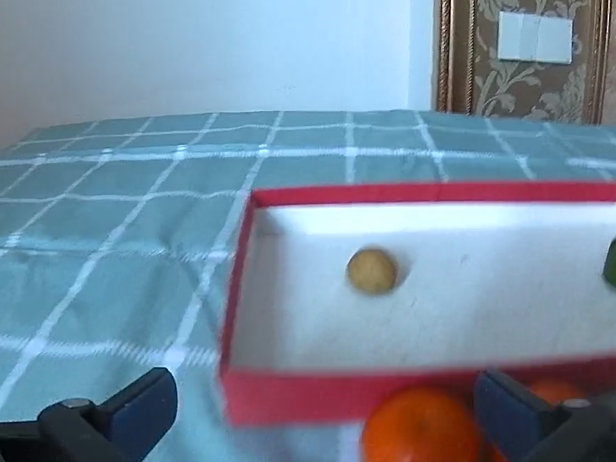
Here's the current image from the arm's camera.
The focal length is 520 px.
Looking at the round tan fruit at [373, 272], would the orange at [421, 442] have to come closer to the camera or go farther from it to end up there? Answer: farther
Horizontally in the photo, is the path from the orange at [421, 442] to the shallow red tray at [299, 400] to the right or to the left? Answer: left
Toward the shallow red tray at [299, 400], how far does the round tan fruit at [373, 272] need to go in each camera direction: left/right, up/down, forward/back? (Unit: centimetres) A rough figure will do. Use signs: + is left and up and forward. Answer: [4, -5, -8]
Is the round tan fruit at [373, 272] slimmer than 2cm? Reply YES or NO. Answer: NO
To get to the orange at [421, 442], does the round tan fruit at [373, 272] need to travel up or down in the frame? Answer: down
